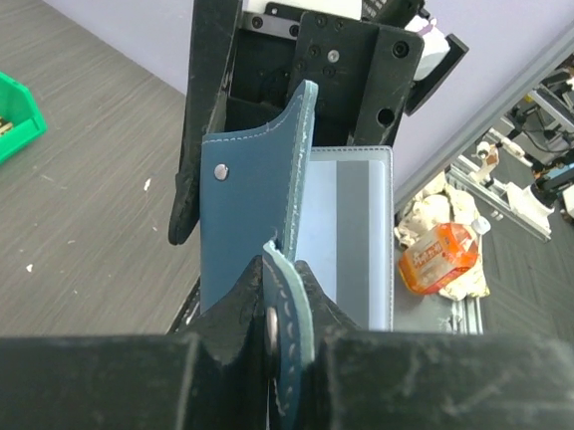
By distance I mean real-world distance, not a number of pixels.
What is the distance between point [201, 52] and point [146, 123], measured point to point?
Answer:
25.6in
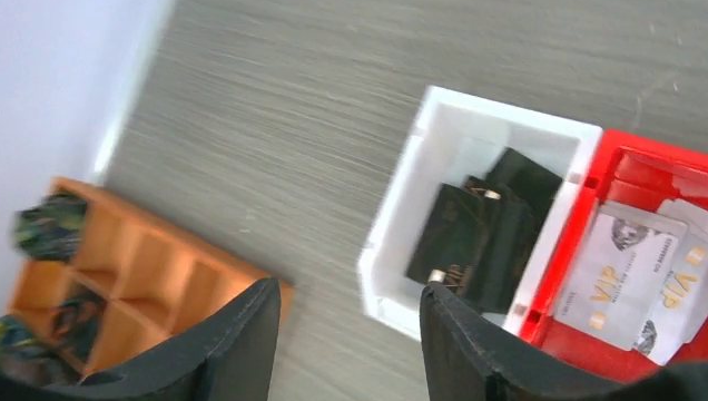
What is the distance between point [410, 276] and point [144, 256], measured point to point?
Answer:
11.4in
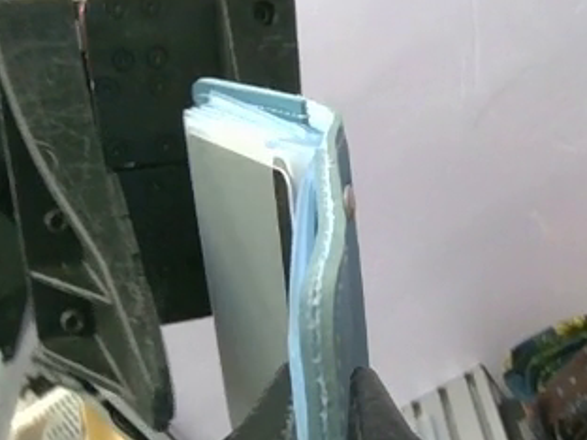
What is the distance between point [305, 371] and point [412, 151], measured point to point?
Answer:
22.6in
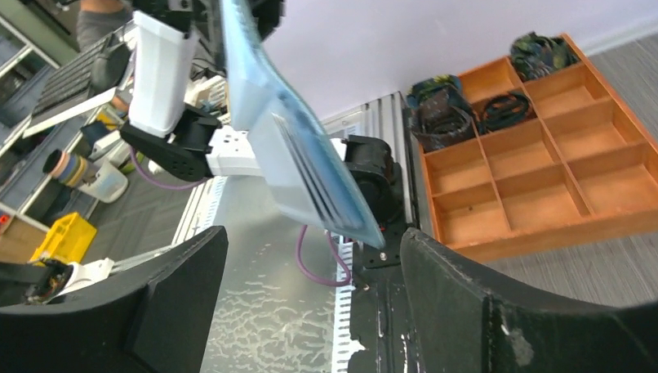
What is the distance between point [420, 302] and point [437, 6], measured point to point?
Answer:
25.5in
